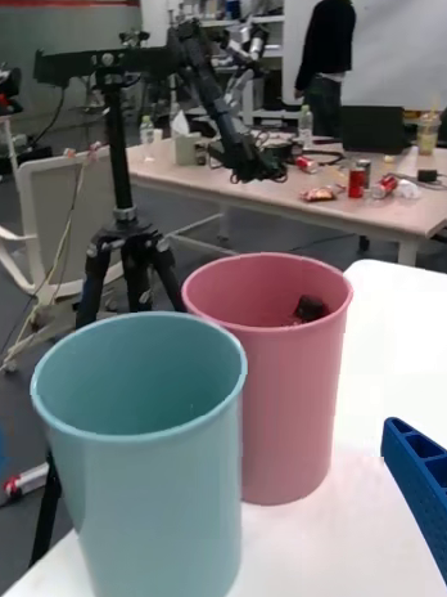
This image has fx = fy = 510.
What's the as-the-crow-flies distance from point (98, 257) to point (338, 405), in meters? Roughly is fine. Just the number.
0.5
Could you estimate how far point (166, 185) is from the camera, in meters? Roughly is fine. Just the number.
2.2
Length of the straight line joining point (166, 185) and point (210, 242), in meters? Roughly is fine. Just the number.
1.3
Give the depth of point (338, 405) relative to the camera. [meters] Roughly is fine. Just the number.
0.7
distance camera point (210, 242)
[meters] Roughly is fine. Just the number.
3.5
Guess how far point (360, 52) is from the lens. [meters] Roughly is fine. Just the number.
5.9
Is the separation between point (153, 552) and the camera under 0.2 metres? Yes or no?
No.
